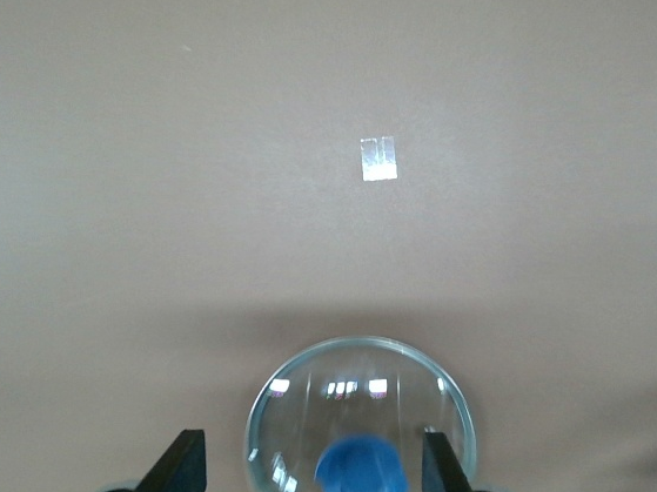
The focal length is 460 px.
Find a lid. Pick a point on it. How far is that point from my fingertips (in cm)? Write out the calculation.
Where the fingertips would meet: at (314, 447), depth: about 16.4 cm
Lid: at (341, 417), depth: about 34.0 cm
Ahead = object depth - fingertip depth = 34.0 - 16.4 = 17.6 cm
Right of the fingertips: about 0.9 cm
Down from the fingertips: about 4.4 cm
Distance = sqrt(ahead^2 + right^2 + down^2) = sqrt(17.6^2 + 0.9^2 + 4.4^2) = 18.2 cm
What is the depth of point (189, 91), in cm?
32.3
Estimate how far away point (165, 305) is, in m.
0.34
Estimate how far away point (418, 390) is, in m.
0.34
